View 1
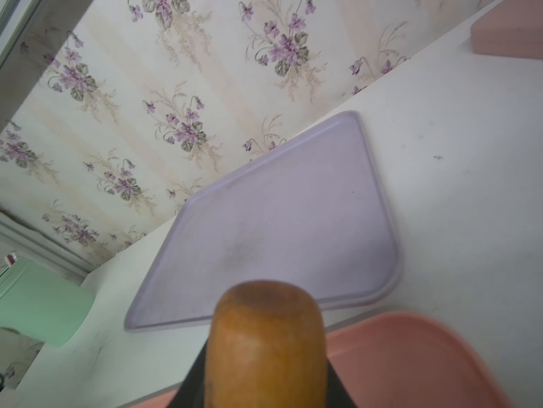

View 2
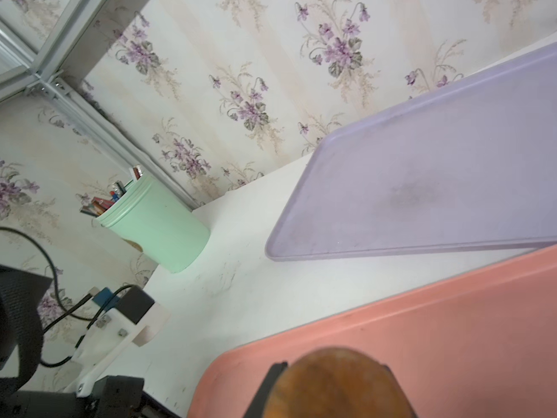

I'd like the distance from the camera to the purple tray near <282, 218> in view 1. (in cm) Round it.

29 cm

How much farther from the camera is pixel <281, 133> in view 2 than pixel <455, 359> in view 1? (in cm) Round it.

47 cm

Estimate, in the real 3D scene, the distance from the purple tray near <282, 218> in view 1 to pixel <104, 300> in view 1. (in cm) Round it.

43 cm

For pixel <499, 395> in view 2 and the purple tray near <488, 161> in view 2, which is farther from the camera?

the purple tray near <488, 161> in view 2

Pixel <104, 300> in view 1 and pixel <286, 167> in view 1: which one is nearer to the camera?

pixel <286, 167> in view 1

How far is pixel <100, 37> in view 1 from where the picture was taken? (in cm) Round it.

36 cm

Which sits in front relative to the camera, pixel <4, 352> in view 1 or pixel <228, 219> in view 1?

pixel <228, 219> in view 1

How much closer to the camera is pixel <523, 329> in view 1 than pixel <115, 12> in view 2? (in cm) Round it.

44 cm

